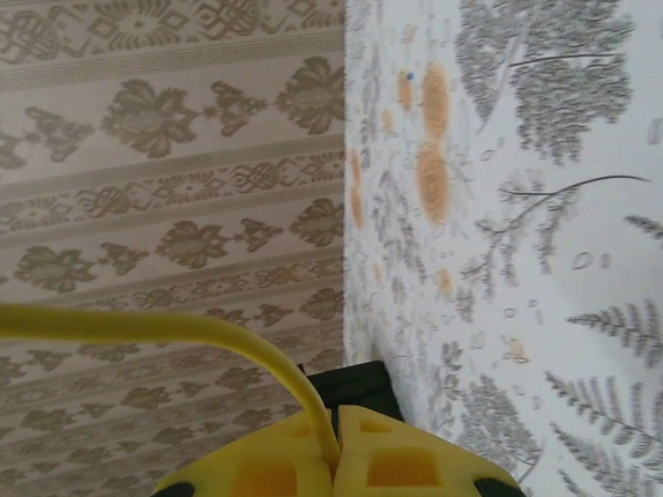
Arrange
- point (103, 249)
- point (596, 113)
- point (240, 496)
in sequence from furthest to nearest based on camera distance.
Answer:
point (103, 249), point (596, 113), point (240, 496)

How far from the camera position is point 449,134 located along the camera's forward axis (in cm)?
20.5

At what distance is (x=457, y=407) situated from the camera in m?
0.256

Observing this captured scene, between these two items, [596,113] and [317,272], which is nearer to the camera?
[596,113]

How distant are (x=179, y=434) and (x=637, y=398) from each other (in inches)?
29.77

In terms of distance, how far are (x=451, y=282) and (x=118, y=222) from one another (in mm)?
318

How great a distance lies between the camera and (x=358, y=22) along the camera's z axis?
0.305 m

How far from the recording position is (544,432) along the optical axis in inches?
6.75

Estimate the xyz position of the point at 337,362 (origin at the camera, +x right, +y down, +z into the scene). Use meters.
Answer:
(0.010, 0.175, 0.693)

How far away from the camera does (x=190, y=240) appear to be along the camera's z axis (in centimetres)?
45.1

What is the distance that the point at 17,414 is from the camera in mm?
592

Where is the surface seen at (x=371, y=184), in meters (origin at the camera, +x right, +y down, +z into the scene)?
(0.031, -0.049, 0.348)

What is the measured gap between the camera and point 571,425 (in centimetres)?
15.4

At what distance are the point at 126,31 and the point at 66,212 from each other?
17.2cm

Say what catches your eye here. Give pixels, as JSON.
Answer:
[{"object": "cord", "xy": [128, 324]}]

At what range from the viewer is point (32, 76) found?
31.1 centimetres

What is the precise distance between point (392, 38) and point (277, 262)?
0.299 meters

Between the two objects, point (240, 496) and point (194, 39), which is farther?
point (194, 39)
